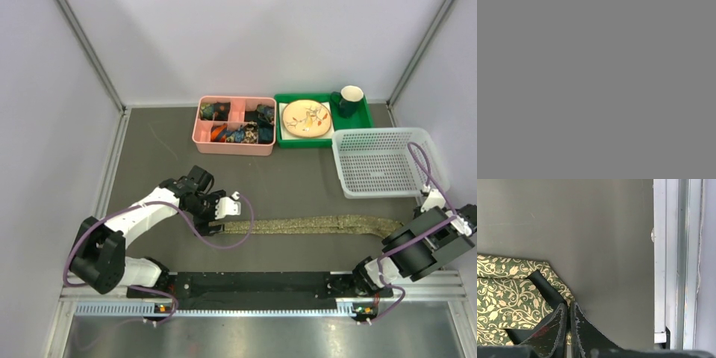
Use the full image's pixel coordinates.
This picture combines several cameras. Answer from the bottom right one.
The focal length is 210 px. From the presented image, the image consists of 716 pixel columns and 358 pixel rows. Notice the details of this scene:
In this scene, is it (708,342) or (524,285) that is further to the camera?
(708,342)

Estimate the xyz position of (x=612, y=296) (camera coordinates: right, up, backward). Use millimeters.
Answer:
(12, -21, -158)

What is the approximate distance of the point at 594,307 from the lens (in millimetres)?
158

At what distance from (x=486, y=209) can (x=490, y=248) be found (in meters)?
0.026

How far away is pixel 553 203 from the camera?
13.8 centimetres

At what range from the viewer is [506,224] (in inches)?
5.41

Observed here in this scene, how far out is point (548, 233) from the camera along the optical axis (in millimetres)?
142

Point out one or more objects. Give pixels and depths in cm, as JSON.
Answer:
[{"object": "pale metal frame rail", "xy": [673, 239], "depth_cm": 18.4}]

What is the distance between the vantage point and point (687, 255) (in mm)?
189

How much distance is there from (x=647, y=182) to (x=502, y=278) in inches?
4.54

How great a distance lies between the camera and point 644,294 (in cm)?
16.2

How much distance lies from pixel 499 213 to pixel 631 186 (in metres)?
0.087

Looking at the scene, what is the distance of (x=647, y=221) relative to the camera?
149mm

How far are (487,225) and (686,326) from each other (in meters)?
0.184

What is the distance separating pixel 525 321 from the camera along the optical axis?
0.146 metres

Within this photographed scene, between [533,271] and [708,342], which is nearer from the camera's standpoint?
[533,271]

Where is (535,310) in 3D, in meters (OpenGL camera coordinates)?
(-0.043, -0.029, -0.146)

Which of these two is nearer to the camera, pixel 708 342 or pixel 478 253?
pixel 478 253
